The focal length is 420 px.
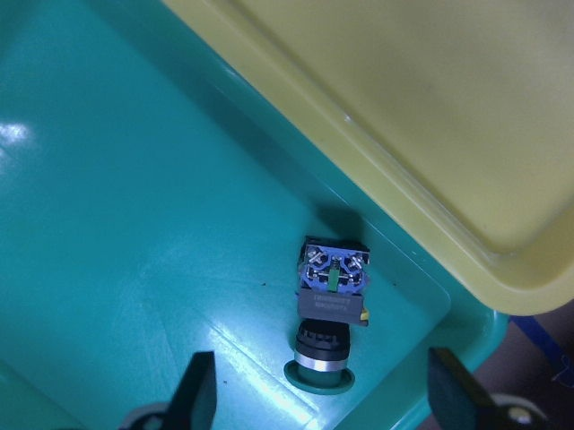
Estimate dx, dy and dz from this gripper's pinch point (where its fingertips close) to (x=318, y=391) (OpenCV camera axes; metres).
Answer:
(0.003, 0.032, 0.051)

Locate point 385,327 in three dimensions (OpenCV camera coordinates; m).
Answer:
(0.055, 0.064, 0.238)

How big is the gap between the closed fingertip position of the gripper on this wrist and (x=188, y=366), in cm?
5.1

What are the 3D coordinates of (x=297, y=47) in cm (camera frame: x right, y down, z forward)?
(0.4, -8.8, 21.9)

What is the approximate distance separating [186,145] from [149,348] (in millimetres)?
120

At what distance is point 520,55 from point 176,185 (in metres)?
0.195

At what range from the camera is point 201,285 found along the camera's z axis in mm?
238

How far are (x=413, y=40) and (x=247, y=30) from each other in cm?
8.7

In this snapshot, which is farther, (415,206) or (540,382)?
(540,382)

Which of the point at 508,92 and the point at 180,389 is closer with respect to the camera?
the point at 180,389

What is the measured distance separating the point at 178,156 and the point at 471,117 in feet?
0.519

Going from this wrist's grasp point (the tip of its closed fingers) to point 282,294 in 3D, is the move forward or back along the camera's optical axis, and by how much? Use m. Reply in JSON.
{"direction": "forward", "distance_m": 0.077}

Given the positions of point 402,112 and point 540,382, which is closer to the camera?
point 402,112

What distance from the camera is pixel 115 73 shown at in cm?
22.3

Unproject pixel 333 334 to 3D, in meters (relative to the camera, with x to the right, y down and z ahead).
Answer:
(0.022, 0.061, 0.211)

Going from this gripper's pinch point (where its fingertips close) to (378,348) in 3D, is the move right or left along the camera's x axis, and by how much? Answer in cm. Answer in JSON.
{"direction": "right", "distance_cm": 4.0}

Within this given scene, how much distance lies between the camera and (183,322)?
0.242 meters

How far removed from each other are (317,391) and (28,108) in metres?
0.217

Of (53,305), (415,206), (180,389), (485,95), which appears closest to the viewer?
(180,389)

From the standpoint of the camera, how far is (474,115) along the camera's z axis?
0.221m

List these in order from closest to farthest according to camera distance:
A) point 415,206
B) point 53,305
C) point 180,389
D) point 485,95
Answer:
point 180,389
point 415,206
point 485,95
point 53,305

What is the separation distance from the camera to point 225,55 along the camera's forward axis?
0.191 m

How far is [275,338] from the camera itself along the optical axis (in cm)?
24.1

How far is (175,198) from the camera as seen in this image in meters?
0.232

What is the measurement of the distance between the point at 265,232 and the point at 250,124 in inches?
2.33

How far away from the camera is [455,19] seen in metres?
0.215

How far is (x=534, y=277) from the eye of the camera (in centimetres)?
21.0
